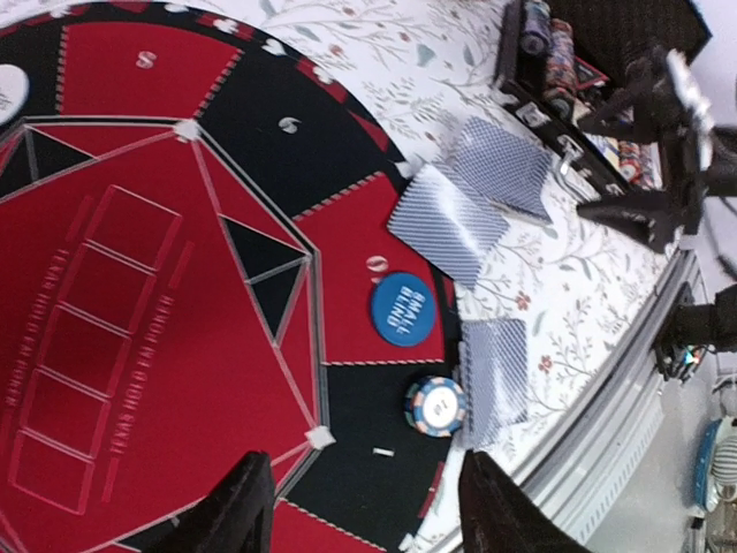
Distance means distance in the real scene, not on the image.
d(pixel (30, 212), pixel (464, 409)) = 31 centimetres
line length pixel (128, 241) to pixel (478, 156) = 26 centimetres
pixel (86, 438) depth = 16 centimetres
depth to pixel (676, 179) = 20 centimetres
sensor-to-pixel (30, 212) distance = 16 centimetres
